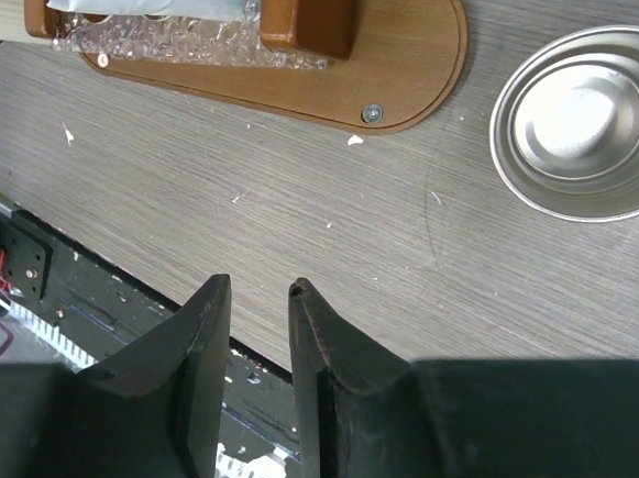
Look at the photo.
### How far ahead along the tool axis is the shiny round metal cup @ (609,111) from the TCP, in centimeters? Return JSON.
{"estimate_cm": 12.4}

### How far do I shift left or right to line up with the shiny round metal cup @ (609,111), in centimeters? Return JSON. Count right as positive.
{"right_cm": 18.6}

